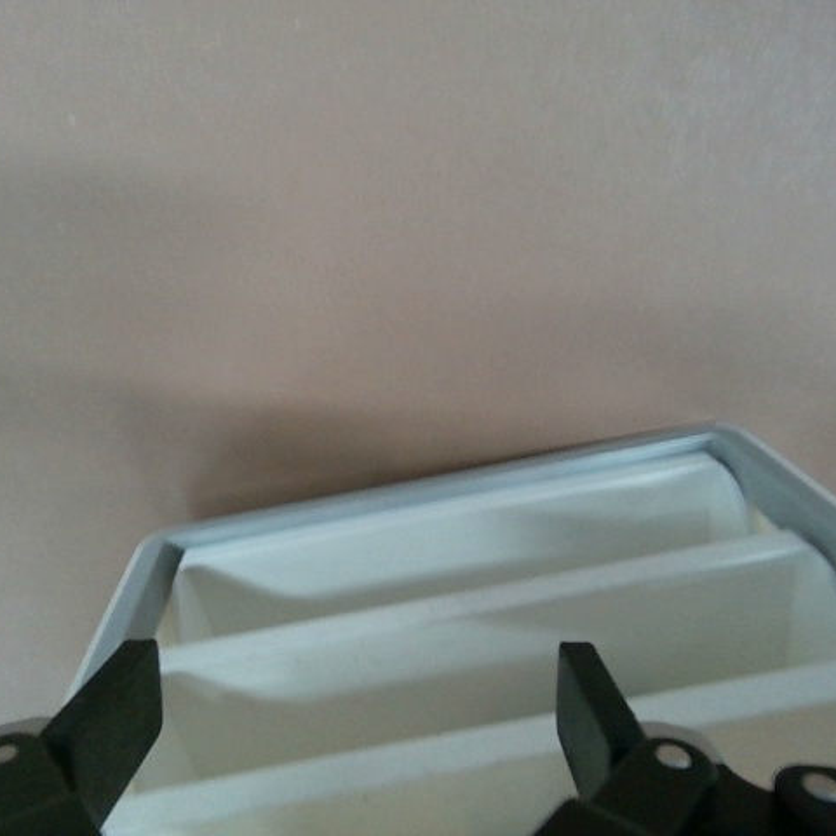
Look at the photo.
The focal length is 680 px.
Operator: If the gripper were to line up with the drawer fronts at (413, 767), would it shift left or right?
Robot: right
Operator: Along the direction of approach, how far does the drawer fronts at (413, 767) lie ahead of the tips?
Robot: 2.0 cm
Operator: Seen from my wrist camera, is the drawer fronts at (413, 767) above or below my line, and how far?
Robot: down 3.5 cm
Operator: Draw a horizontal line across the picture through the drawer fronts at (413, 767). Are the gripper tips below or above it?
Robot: above
